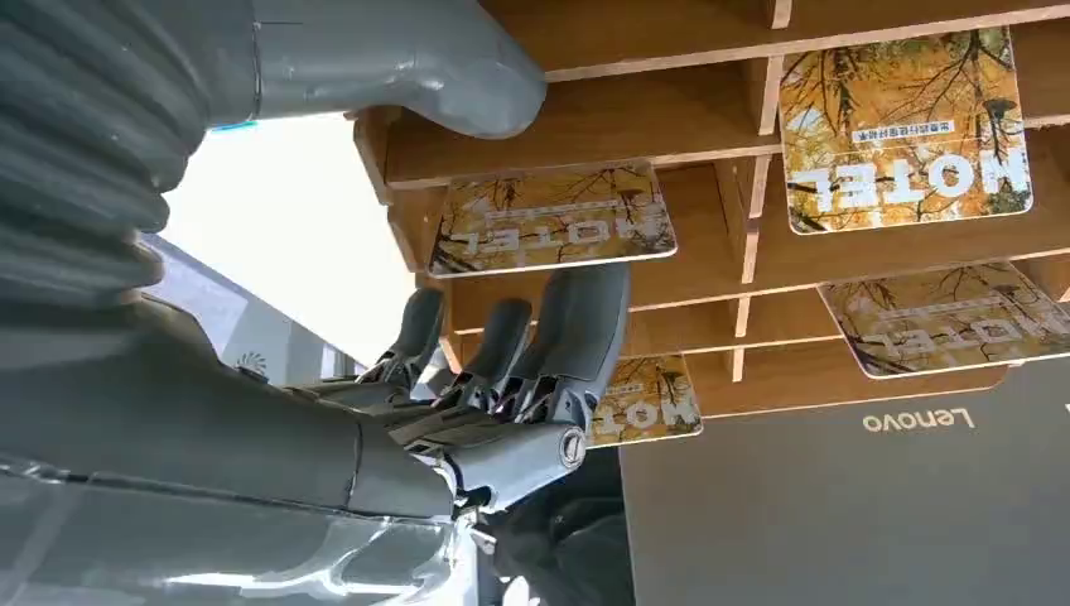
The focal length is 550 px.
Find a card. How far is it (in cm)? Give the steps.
Location: (901, 107)
Endpoints: (783, 148), (1022, 118)
Size in the image = √((1022 − 783)² + (148 − 118)²) = 241 px
Real size ≈ 5.8 cm
Depth = focal length × real size / size in the image = 550 × 5.8 / 241 = 13.2 cm
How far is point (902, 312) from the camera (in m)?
0.159
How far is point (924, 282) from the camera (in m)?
0.166
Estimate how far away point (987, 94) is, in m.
0.130
